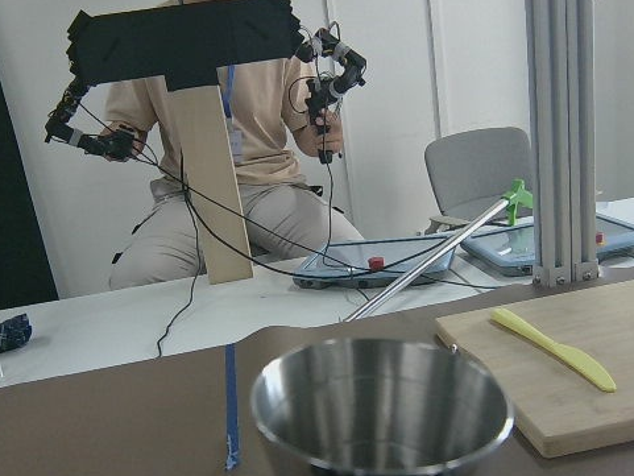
Q: Measure how far the spot at pixel (145, 294) and the spot at pixel (403, 91) are from each other. (Unit: m) Return JSON.
A: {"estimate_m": 1.68}
Q: Measure how far the spot at pixel (186, 381) and the spot at pixel (34, 73) are from each other. (Unit: m) Return JSON.
A: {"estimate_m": 2.12}
Q: Measure how far the spot at pixel (380, 30) and the spot at pixel (103, 339) are from each other. (Unit: m) Return JSON.
A: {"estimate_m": 1.90}
Q: Is the gap between the camera and the spot at pixel (380, 30) smaller than 5 m? Return JSON.
A: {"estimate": true}
Q: Which is at less depth: the spot at pixel (403, 91) or the spot at pixel (186, 381)? Return JSON.
A: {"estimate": "spot at pixel (186, 381)"}
